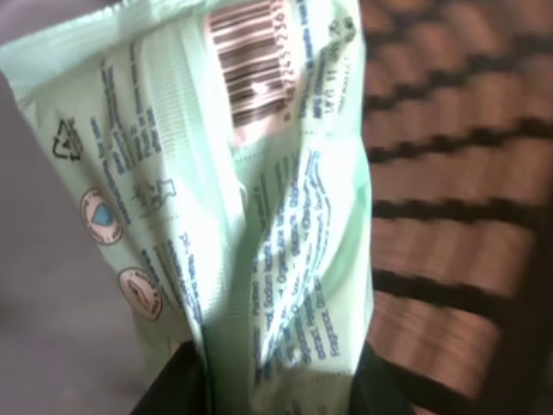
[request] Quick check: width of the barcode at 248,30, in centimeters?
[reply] 1.2 cm
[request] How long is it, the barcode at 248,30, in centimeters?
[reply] 2.0 cm
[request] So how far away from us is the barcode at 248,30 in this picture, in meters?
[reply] 0.081 m
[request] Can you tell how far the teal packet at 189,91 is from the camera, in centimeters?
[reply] 7.9 cm
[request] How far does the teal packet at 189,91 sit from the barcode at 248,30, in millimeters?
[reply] 15 mm
